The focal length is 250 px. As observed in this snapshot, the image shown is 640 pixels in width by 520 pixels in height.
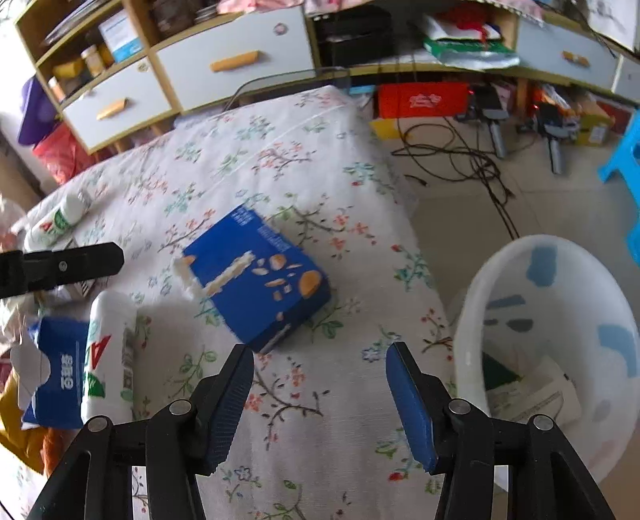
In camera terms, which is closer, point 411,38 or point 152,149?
point 152,149

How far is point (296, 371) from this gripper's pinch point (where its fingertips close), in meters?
0.029

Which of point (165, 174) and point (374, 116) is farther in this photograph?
point (374, 116)

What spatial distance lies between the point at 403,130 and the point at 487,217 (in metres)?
0.352

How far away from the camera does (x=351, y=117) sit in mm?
246

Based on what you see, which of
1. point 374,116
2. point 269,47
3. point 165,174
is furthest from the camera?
point 374,116

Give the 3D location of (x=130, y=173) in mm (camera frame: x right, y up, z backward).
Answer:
(-246, 121, -282)

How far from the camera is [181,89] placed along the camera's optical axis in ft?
1.659

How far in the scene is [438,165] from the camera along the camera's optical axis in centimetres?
59.4

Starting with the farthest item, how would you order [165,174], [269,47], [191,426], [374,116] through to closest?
[374,116] > [269,47] > [165,174] > [191,426]

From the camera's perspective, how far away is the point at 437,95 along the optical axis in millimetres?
626

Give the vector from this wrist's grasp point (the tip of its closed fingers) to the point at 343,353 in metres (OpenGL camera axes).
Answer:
(0.012, -0.011, -0.015)

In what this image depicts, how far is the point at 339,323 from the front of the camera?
153 mm

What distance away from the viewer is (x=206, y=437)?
0.061m

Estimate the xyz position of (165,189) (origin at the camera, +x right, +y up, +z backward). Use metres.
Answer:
(-0.161, 0.080, -0.248)

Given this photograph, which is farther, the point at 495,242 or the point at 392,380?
the point at 495,242

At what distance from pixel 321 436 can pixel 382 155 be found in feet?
0.737

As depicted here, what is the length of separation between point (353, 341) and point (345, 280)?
0.123ft

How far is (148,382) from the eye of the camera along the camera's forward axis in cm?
15.5

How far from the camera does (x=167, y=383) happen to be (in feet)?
0.502

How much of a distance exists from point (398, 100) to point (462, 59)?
0.235 m

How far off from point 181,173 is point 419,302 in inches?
10.17

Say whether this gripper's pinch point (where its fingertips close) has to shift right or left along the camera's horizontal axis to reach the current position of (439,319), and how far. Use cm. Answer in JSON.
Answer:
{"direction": "right", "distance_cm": 6.8}

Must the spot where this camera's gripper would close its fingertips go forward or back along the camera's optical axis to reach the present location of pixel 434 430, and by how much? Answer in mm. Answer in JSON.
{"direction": "back", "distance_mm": 65}

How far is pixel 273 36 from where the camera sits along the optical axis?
43.7cm

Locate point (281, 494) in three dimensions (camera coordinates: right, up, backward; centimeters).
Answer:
(-2.1, -12.4, -11.1)

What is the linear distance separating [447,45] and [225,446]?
786mm
